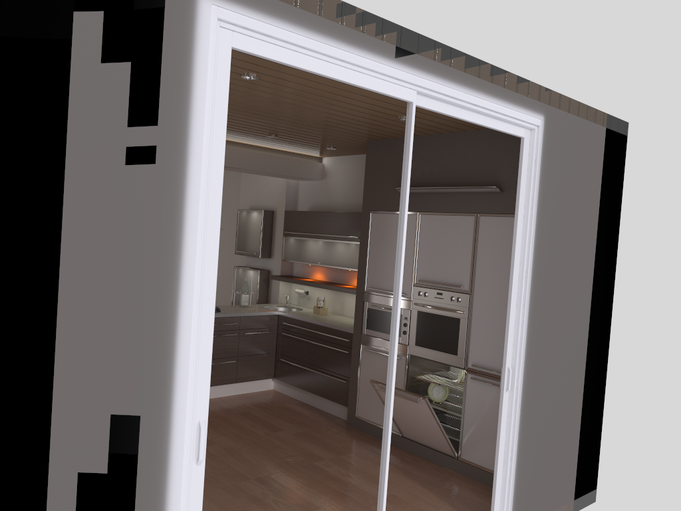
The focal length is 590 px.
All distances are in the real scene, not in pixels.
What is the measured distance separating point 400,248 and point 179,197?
122cm

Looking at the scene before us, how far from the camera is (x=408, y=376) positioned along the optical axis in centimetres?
510

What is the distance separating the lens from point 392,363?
295 centimetres

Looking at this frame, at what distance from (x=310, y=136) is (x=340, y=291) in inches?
65.5

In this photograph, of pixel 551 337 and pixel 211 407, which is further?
pixel 211 407

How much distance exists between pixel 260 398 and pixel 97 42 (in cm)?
495

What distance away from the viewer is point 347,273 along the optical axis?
21.6ft

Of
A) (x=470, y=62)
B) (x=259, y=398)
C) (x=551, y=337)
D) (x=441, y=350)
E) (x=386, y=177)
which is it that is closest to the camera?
(x=470, y=62)

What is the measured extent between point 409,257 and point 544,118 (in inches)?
72.0

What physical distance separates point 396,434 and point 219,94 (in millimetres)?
3786

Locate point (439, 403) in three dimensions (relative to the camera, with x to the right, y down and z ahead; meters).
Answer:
(0.85, 1.26, 5.03)

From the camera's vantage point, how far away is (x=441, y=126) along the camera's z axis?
4.59m

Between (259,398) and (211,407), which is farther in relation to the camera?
(259,398)

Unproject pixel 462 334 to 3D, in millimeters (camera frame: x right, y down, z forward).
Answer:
(963, 622, 4654)

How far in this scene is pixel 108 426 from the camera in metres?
1.98

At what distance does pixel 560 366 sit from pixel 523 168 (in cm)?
140

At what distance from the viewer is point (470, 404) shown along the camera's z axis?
4.59 m

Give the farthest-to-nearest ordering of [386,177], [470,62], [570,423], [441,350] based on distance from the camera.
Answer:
[386,177] → [441,350] → [570,423] → [470,62]

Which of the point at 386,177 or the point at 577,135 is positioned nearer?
the point at 577,135

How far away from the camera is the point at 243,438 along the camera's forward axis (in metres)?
5.07

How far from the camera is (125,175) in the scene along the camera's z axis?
1.96 m

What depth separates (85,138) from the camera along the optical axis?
1.86 m

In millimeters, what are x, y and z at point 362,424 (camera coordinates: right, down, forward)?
(201, 1571, 5474)
